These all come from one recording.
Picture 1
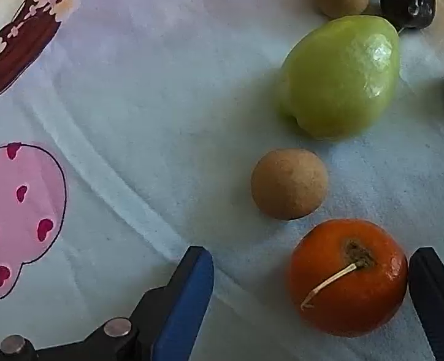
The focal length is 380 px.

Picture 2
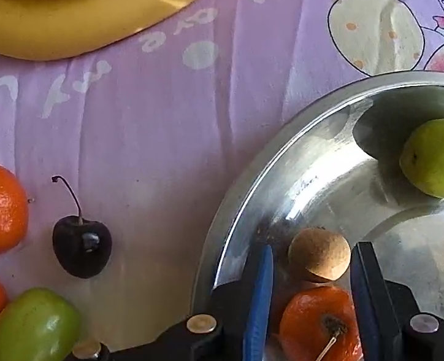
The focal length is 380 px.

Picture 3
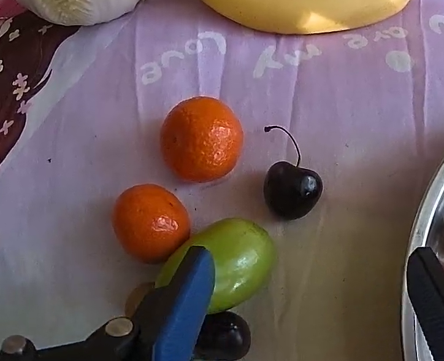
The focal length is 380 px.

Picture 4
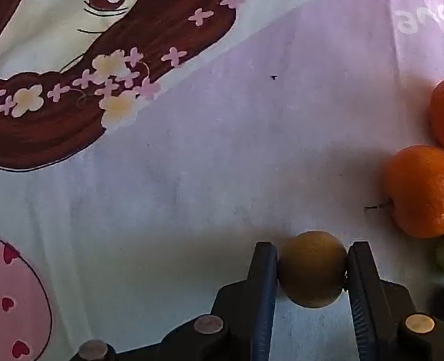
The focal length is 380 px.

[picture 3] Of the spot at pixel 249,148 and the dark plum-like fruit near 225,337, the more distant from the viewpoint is the spot at pixel 249,148.
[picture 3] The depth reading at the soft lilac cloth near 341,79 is 20.4 cm.
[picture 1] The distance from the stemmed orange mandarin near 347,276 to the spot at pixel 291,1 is 12.0 cm.
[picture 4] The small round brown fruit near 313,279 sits 11.6 cm from the camera.
